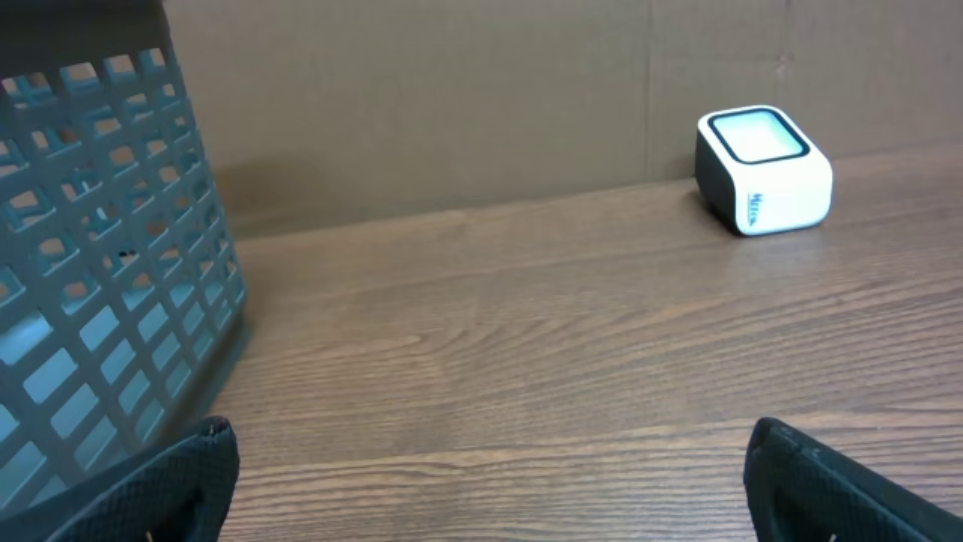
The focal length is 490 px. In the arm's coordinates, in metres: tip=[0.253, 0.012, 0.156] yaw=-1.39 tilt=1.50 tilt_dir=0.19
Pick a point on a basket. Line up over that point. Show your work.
Basket: pixel (122, 283)
Spot straight below the gripper: below the picture
Offset right in the picture ≈ -0.212 m
Offset up in the picture ≈ 0.170 m
Picture right, in the arm's axes = (cos(yaw), sin(yaw)) = (cos(-1.39), sin(-1.39)) = (0.180, -0.984)
Picture up, in the arm's axes = (-sin(yaw), cos(yaw)) = (0.984, 0.180)
Move = offset right × picture right + offset up × picture up = -0.212 × (0.180, -0.984) + 0.170 × (0.984, 0.180) = (0.129, 0.239) m
New position = tip + move = (0.253, 0.012) + (0.129, 0.239) = (0.382, 0.251) m
Length of the move = √(0.129² + 0.239²) = 0.272 m
Lined up before moving (within 0.02 m)? 0.272 ≥ 0.02, so no
